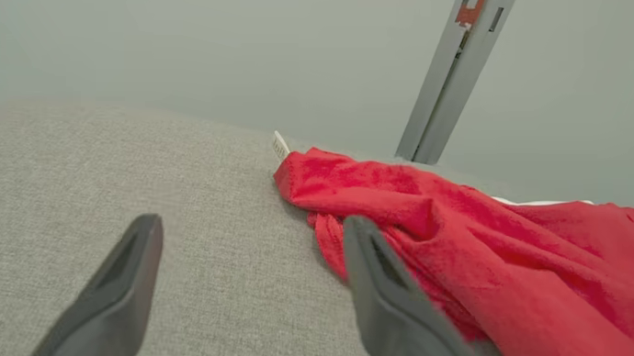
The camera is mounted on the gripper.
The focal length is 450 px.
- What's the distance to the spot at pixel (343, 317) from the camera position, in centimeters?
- Roughly 25.9 cm
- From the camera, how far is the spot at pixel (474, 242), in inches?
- Roughly 10.4 in
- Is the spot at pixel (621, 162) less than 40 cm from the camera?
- No
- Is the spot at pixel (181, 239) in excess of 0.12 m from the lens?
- Yes
